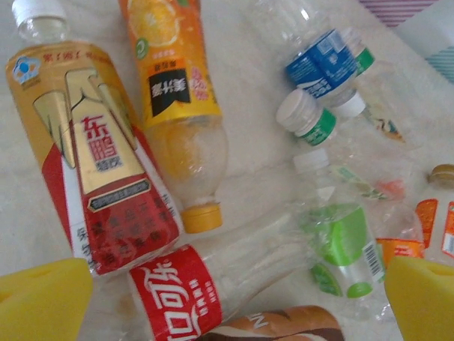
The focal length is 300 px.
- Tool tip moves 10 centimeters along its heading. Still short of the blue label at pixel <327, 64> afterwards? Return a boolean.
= true
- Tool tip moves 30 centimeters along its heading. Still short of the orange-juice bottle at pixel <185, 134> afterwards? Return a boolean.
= false
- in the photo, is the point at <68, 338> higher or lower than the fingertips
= lower
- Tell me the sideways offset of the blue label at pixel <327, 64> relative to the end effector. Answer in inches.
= 3.5 to the right
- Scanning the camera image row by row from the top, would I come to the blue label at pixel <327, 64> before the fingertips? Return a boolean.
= true
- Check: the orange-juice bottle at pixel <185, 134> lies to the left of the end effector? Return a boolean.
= true
